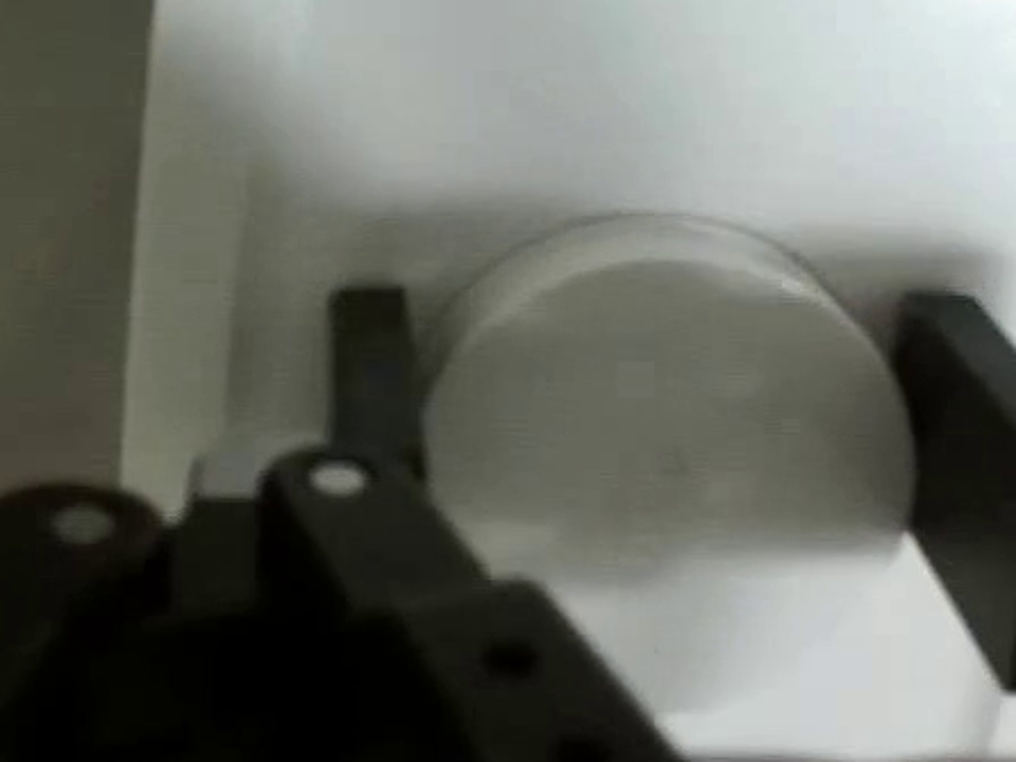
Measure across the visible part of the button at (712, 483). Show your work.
Physical size ≈ 5.0 cm
Edge pixels: (495, 266), (851, 622)
Apparent size = √((851 - 495)² + (622 - 266)²) = 503 px
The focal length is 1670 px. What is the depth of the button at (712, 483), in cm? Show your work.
Distance = focal length · physical size / apparent size = 1670 · 5.0 / 503 = 16.6 cm
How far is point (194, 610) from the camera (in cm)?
11.6
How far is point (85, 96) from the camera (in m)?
0.279
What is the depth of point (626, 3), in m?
0.163
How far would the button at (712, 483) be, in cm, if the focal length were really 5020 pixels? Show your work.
Distance = focal length · physical size / apparent size = 5020 · 5.0 / 503 = 49.9 cm
